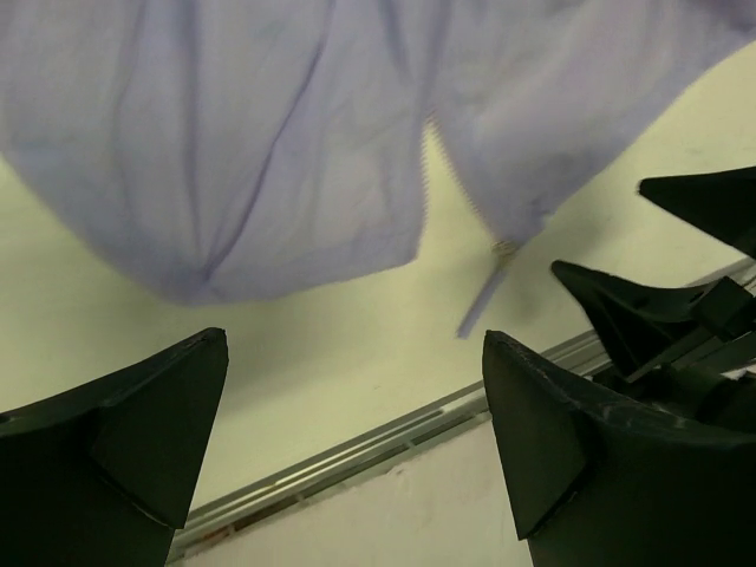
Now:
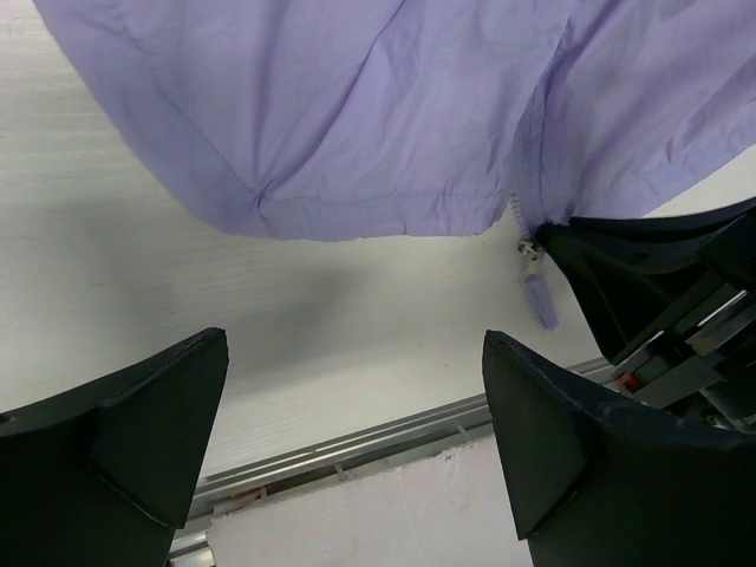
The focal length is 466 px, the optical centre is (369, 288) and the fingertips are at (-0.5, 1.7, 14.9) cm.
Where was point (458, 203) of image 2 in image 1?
[371, 246]
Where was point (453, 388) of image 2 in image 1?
[392, 407]
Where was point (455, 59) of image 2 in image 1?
[341, 141]
